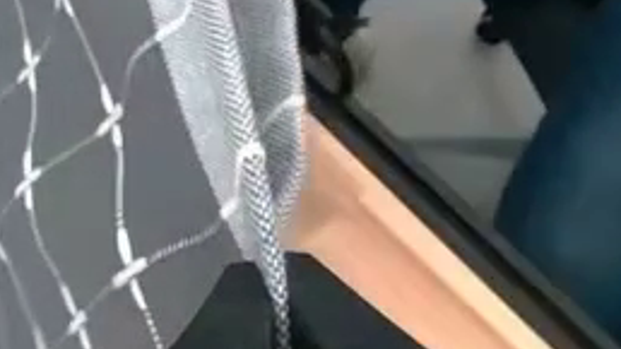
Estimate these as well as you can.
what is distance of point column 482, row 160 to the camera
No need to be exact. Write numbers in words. One thousand two hundred forty-six millimetres
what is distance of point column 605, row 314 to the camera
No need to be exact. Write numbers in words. Six hundred thirty-seven millimetres
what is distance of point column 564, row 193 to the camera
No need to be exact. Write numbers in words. Six hundred sixty-two millimetres
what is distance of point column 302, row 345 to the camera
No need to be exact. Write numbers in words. Eighty-four millimetres
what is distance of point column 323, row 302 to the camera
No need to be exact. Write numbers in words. Ninety-four millimetres
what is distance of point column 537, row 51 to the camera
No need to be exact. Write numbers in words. Eight hundred sixty-one millimetres
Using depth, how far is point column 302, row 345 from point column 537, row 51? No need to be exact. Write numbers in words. Eight hundred twenty-five millimetres
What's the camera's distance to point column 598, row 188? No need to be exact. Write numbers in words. Six hundred forty-nine millimetres
